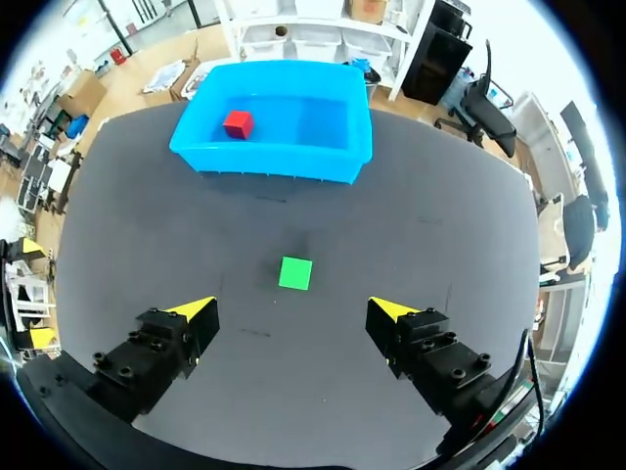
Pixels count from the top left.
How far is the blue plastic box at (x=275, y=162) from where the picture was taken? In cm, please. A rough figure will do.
Looks like 22 centimeters.

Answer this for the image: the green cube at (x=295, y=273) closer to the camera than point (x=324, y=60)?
Yes.

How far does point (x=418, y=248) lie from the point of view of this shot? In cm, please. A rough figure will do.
Roughly 23 centimeters.

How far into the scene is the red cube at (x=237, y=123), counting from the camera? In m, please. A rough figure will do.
About 0.24 meters.

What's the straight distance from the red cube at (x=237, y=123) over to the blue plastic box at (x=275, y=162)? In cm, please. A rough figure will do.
approx 9 centimeters

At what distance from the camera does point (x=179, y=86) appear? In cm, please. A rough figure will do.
About 97 centimeters.

